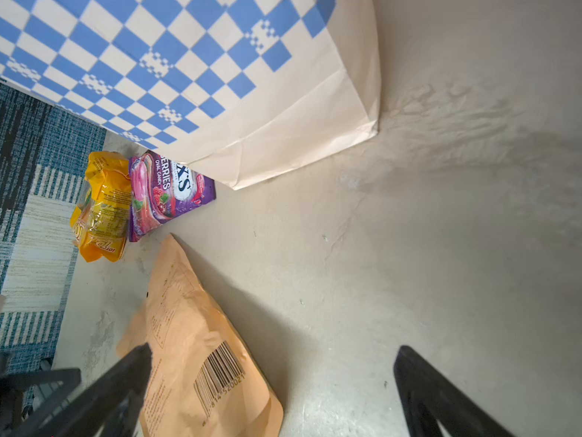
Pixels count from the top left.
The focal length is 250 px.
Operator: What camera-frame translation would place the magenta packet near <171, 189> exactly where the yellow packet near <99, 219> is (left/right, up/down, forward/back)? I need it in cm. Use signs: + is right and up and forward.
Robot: [-13.9, -3.6, 6.4]
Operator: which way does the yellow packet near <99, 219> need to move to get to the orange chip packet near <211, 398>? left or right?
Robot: right
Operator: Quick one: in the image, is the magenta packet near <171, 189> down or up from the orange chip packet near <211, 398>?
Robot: up
